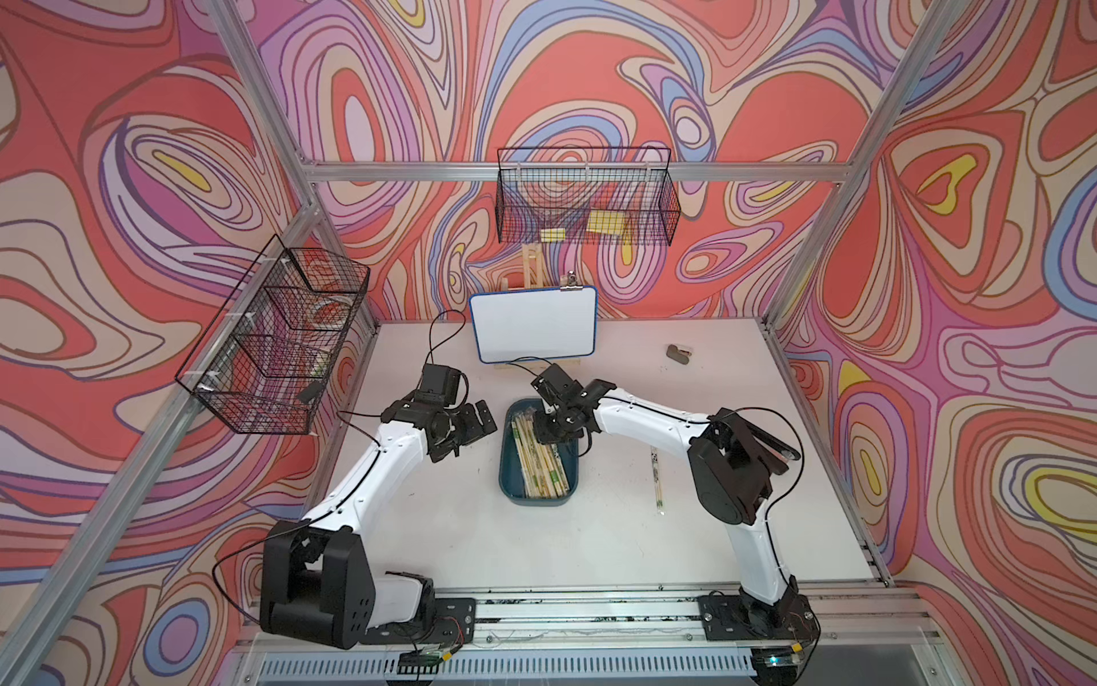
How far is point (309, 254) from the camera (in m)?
0.84
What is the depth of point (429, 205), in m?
0.99
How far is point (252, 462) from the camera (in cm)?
79.0
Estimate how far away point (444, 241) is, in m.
1.07
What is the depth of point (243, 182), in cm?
76.3
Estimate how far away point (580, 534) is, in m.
0.85
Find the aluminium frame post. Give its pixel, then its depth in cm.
(813, 246), 104.9 cm
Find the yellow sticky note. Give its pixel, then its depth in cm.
(603, 222), 91.2 cm
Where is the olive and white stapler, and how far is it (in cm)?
(673, 352), 112.8 cm
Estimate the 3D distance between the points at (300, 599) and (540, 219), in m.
0.87
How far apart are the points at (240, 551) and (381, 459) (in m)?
0.16
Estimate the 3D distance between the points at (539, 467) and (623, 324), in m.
0.54
